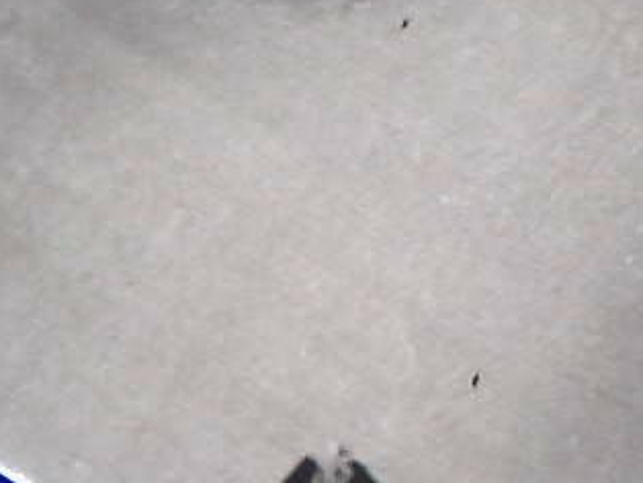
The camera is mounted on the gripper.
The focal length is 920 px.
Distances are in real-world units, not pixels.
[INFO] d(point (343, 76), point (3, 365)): 19.3 centimetres
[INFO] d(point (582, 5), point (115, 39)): 21.6 centimetres
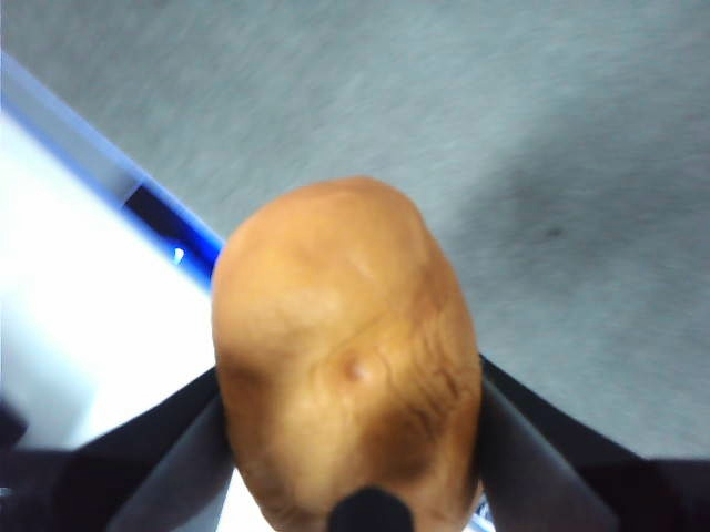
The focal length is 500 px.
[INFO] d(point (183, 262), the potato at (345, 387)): 23.5 centimetres
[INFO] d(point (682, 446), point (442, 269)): 29.1 centimetres
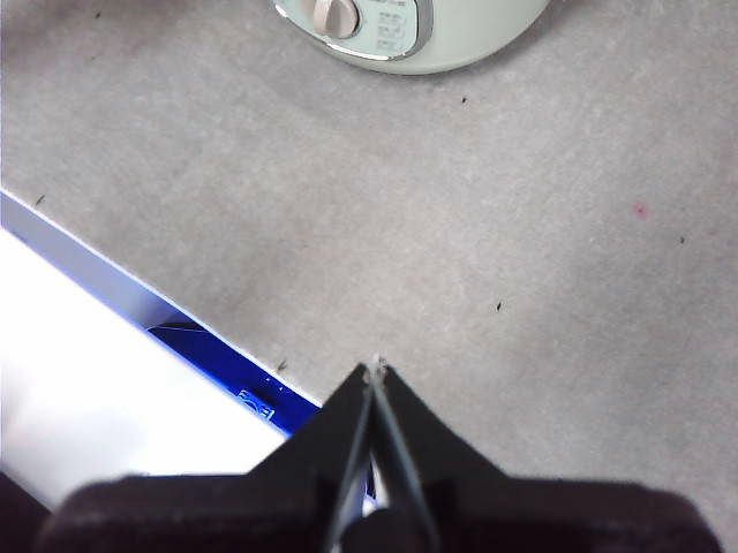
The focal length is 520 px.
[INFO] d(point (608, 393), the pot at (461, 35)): 27.2 centimetres
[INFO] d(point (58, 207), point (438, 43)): 30.2 centimetres
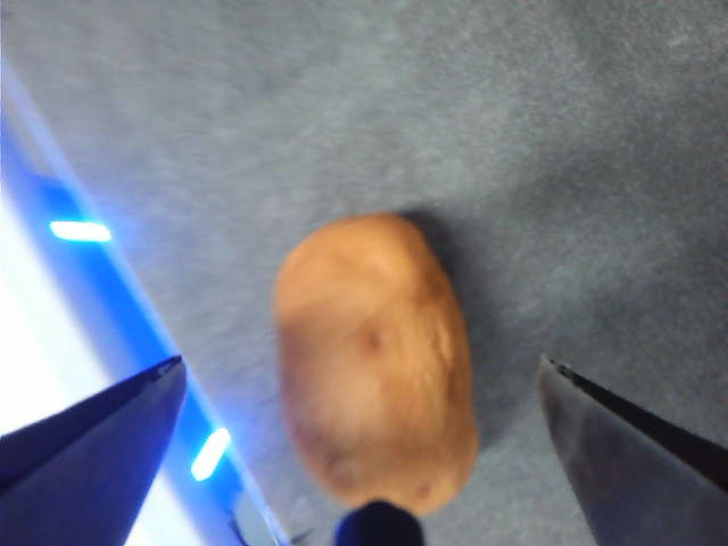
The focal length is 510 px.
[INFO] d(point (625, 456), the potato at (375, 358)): 7.2 centimetres
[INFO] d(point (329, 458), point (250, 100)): 12.3 centimetres
